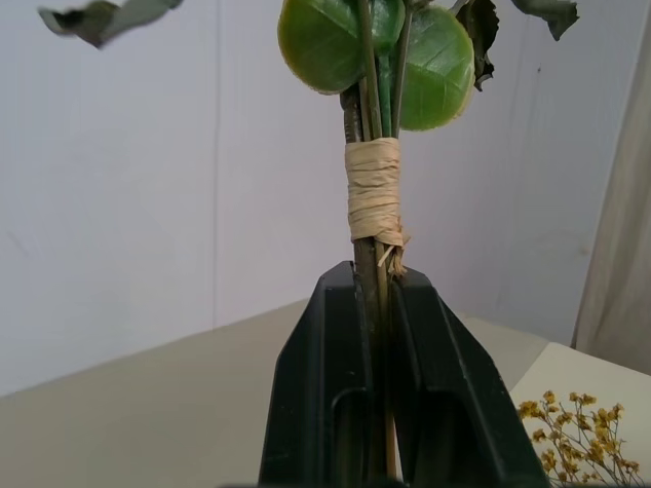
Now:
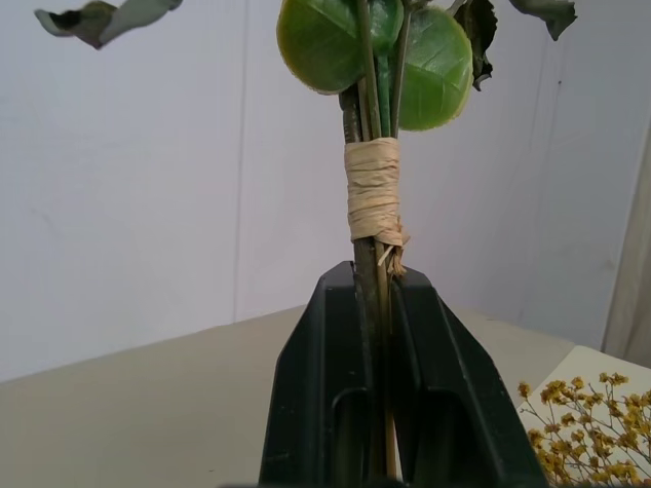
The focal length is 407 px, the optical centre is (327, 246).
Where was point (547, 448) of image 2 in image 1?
hidden
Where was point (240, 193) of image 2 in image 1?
[216, 200]
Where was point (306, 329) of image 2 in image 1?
on the gripper
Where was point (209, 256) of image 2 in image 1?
[187, 265]
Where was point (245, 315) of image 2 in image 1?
[226, 321]
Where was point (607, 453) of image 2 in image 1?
[575, 470]
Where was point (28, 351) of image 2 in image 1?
[2, 374]
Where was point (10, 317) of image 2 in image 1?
out of view
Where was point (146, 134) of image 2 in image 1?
[116, 146]
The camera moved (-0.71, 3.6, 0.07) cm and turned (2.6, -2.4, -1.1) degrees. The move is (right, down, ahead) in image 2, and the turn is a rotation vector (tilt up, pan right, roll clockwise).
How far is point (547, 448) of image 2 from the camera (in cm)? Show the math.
Same point in image 1: hidden, so can't triangulate
Depth ≈ 33.6 cm
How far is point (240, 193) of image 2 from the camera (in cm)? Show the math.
Same point in image 1: (216, 200)
Lens distortion: small
Without the rotation = (216, 200) rotated by (-2.6, 2.4, 1.1) degrees = (235, 217)
Shift in y = 217 - 193 = 24 px
Pixels from centre = 217 - 246 = -29 px
Depth = (focal length · move down - pixels from centre · move ahead) / shift = (407 · 3.6 - (-29) · 0.07) / 24 = (1465.2 - (-2.03)) / 24 = 1467.23 / 24 = 61.1 cm
